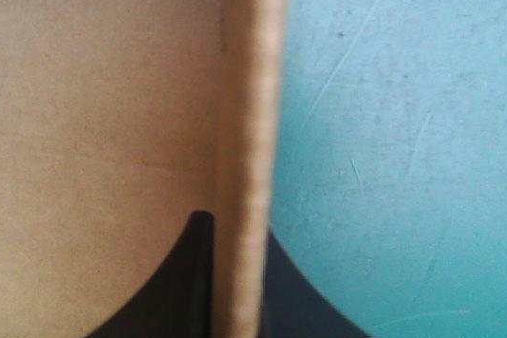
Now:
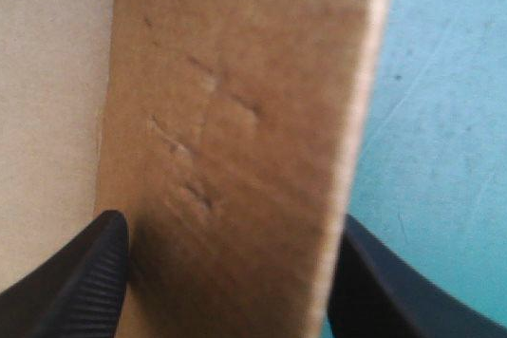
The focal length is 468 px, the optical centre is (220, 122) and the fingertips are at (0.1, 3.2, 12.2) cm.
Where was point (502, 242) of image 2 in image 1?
[443, 176]
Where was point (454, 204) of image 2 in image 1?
[397, 145]
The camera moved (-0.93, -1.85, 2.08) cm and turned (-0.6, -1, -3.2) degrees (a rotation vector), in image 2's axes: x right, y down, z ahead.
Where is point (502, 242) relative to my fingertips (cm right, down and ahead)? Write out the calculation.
In image 1: (443, 176)
Lens distortion: small
With the camera's turn undone = (443, 176) rotated by (0.6, 1, 3.2) degrees = (450, 184)
Parallax in y = 184 − 242 = -58 px
Pixels from centre = 184 − 122 = 62 px
Depth = (focal length × move down − pixels from centre × move ahead) ÷ parallax = (468 × (-1.85) − 62 × 2.08) ÷ (-58) = (-865.8 − 128.96) ÷ (-58) = -994.76 ÷ (-58) = 17.2 cm
Right of the camera ≈ 10.2 cm
Down from the camera ≈ 4.4 cm
Offset = (right, down, depth) − fingertips = (10.2, 4.4, 17.2) − (0.1, 3.2, 12.2) = (10.1, 1.2, 5.0) cm
Between the fingers? no
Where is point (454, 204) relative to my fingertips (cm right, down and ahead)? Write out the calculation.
In image 1: (397, 145)
Lens distortion: small
With the camera's turn undone = (397, 145) rotated by (0.6, 1, 3.2) degrees = (405, 150)
Parallax in y = 150 − 204 = -54 px
Pixels from centre = 150 − 122 = 28 px
Depth = (focal length × move down − pixels from centre × move ahead) ÷ parallax = (468 × (-1.85) − 28 × 2.08) ÷ (-54) = (-865.8 − 58.24) ÷ (-54) = -924.04 ÷ (-54) = 17.1 cm
Right of the camera ≈ 8.4 cm
Down from the camera ≈ 3.0 cm
Offset = (right, down, depth) − fingertips = (8.4, 3.0, 17.1) − (0.1, 3.2, 12.2) = (8.3, -0.2, 4.9) cm
Between the fingers? no
